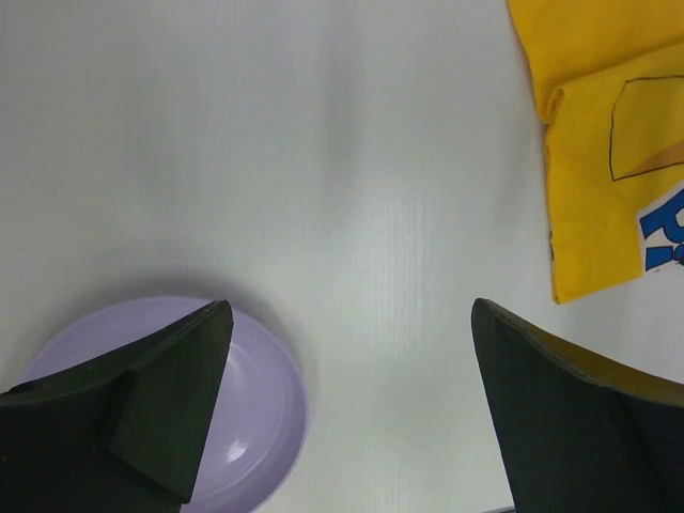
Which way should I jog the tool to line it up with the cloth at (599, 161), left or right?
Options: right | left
right
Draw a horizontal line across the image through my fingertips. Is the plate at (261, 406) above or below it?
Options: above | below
below
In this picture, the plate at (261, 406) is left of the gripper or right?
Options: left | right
left
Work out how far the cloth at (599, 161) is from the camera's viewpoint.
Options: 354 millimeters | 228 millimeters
354 millimeters
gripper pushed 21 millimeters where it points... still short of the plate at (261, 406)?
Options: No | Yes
Yes
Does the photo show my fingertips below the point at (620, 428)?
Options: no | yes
no
